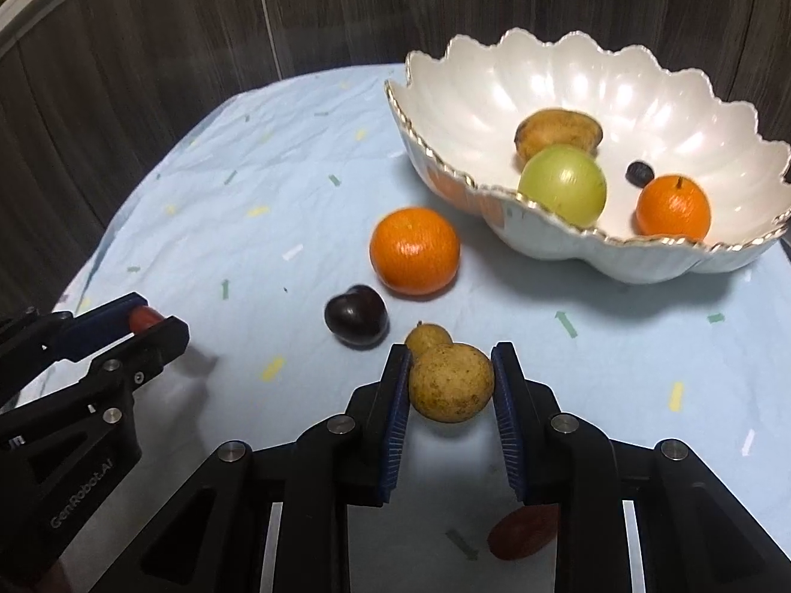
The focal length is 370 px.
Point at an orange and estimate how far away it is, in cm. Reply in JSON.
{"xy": [413, 248], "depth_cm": 17.0}
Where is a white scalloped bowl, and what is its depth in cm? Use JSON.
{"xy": [460, 108], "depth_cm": 27.5}
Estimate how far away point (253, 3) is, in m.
0.354
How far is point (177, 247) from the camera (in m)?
0.213
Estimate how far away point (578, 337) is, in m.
0.167
